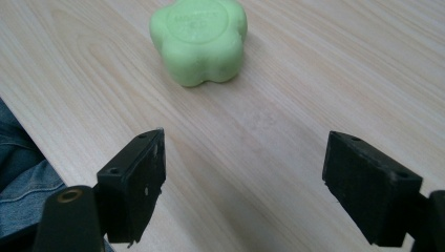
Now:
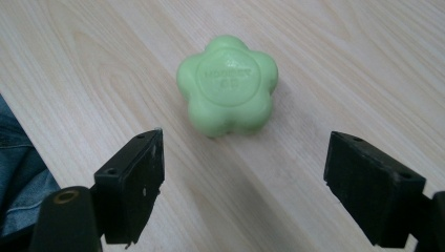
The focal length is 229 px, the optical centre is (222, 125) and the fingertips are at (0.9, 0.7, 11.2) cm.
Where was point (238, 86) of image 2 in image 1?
[207, 26]
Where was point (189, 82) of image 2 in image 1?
[160, 28]
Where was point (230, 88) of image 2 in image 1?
[199, 28]
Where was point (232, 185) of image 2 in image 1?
[213, 131]
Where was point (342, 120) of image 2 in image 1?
[316, 64]
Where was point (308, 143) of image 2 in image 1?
[284, 87]
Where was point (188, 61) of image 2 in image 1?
[159, 12]
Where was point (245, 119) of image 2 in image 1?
[215, 54]
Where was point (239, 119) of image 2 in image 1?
[211, 55]
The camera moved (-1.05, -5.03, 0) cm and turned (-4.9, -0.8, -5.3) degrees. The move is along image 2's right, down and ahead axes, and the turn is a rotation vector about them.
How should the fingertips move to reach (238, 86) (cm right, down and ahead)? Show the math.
In image 1: (207, 26)
Lens distortion: small
Corrected for the turn = (207, 26) rotated by (4.9, 0.8, 5.3) degrees = (220, 1)
Disparity in y = 1 - 86 = -85 px
Pixels from centre = 1 - 125 = -124 px
Depth = (focal length * move down - pixels from centre * move ahead) / disparity = (229 * (-5.03) - (-124) * 0) / (-85) = (-1151.87 - 0) / (-85) = -1151.87 / (-85) = 13.6 cm
Right of the camera = (x - centre x) * depth / focal length = (238 - 222) * 13.6 / 229 = 1.0 cm
Down from the camera = (y - centre y) * depth / focal length = (86 - 125) * 13.6 / 229 = -2.3 cm
From the fingertips = (right, down, depth) - fingertips = (1.0, -2.3, 13.6) - (0.9, 0.7, 11.2) = (0.1, -3.0, 2.4) cm
Between the fingers? no
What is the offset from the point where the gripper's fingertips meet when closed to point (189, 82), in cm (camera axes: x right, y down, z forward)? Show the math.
In image 1: (160, 28)
Lens distortion: small
Corrected for the turn = (160, 28) rotated by (4.9, 0.8, 5.3) degrees = (171, -1)
Disparity in y = -1 - 82 = -83 px
Pixels from centre = -1 - 125 = -126 px
Depth = (focal length * move down - pixels from centre * move ahead) / disparity = (229 * (-5.03) - (-126) * 0) / (-83) = (-1151.87 - 0) / (-83) = -1151.87 / (-83) = 13.9 cm
Right of the camera = (x - centre x) * depth / focal length = (189 - 222) * 13.9 / 229 = -2.0 cm
Down from the camera = (y - centre y) * depth / focal length = (82 - 125) * 13.9 / 229 = -2.6 cm
From the fingertips = (right, down, depth) - fingertips = (-2.0, -2.6, 13.9) - (0.9, 0.7, 11.2) = (-2.9, -3.3, 2.7) cm
Between the fingers? no
